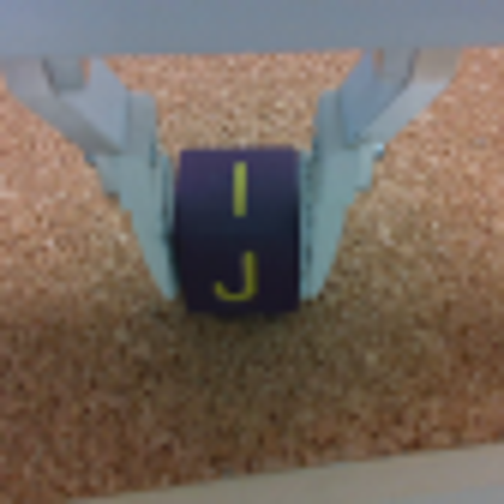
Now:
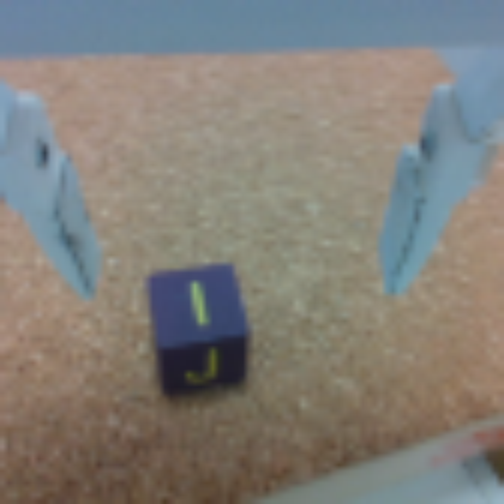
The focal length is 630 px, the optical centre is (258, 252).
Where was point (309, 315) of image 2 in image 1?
[396, 245]
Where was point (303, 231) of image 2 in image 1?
[408, 141]
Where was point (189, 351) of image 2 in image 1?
[221, 259]
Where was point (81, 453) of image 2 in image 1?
[74, 367]
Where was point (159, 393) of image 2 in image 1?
[183, 311]
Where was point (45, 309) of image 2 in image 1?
[70, 190]
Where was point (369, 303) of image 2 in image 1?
[482, 242]
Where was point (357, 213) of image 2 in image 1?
[485, 127]
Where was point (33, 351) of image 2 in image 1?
[45, 236]
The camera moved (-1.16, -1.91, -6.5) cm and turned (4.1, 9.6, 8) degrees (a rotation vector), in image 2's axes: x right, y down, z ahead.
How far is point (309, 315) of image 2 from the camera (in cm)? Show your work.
Same point in image 1: (396, 245)
Lens distortion: small
With the camera's turn undone = (396, 245) rotated by (-4.1, -9.6, -8) degrees = (290, 278)
Parallax in y = 278 - 315 = -37 px
Pixels from centre = 278 - 252 = 26 px
Depth = (focal length * move down - pixels from centre * move ahead) / parallax = (630 * (-1.91) - 26 * (-6.5)) / (-37) = (-1203.3 - (-169)) / (-37) = -1034.3 / (-37) = 28.0 cm
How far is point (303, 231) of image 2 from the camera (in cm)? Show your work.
Same point in image 1: (408, 141)
Lens distortion: small
With the camera's turn undone = (408, 141) rotated by (-4.1, -9.6, -8) degrees = (286, 177)
Parallax in y = 177 - 231 = -54 px
Pixels from centre = 177 - 252 = -75 px
Depth = (focal length * move down - pixels from centre * move ahead) / parallax = (630 * (-1.91) - (-75) * (-6.5)) / (-54) = (-1203.3 - 487.5) / (-54) = -1690.8 / (-54) = 31.3 cm
